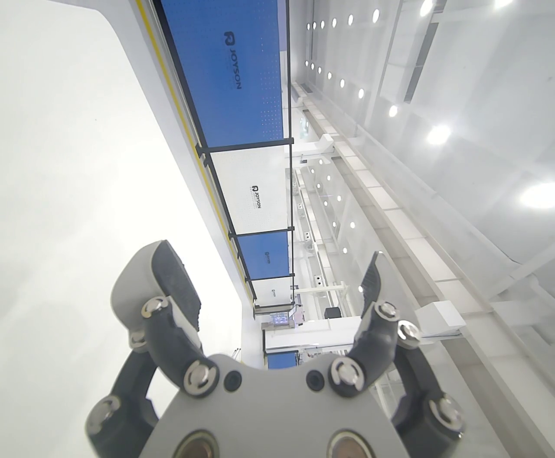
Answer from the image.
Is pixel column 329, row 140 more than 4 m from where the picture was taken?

yes

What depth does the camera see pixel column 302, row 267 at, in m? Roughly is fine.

5.25 m

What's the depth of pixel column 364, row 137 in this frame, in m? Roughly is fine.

4.82 m

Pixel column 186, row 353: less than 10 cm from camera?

yes

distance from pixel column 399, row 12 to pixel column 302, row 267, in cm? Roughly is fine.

530 cm

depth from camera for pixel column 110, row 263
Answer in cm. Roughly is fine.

24 cm

